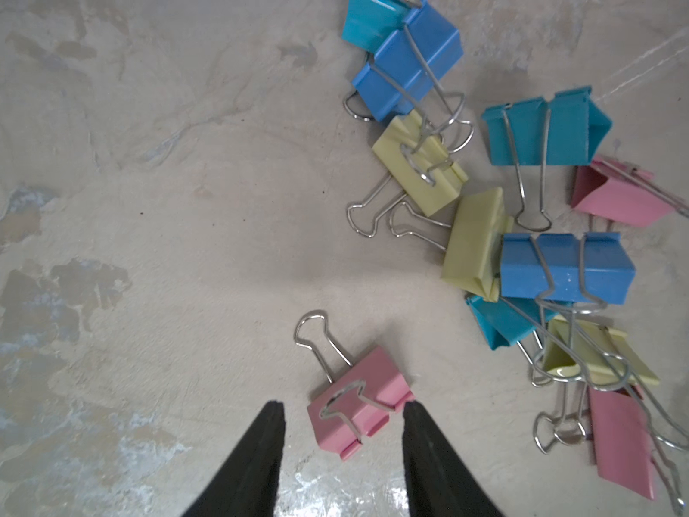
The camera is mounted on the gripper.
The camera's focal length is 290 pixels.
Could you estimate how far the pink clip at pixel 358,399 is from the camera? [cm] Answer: 15.0
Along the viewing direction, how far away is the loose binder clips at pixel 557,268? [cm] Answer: 13.8
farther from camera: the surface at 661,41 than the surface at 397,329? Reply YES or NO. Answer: YES.
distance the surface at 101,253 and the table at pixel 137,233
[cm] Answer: 2.1
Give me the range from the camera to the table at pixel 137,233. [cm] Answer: 16.0
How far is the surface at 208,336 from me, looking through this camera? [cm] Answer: 16.2
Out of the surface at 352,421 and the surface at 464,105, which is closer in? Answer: surface at 352,421
